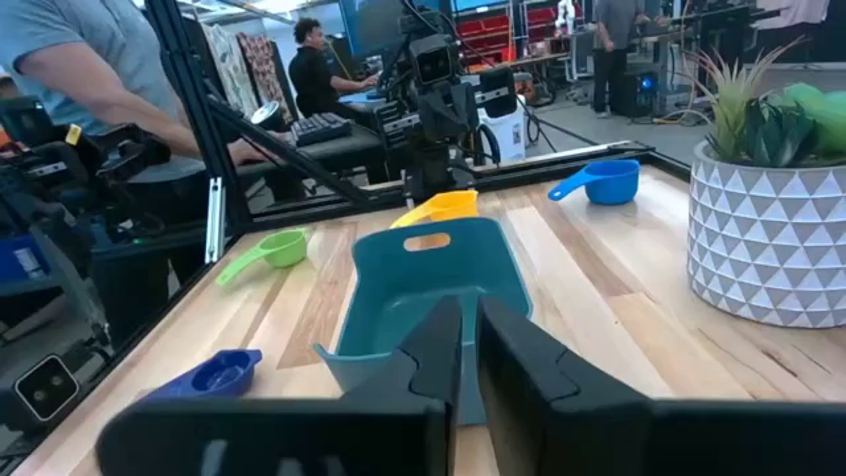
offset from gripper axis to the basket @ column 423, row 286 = Left 1.6 cm and down 14.7 cm.
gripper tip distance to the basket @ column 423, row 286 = 34.6 cm.
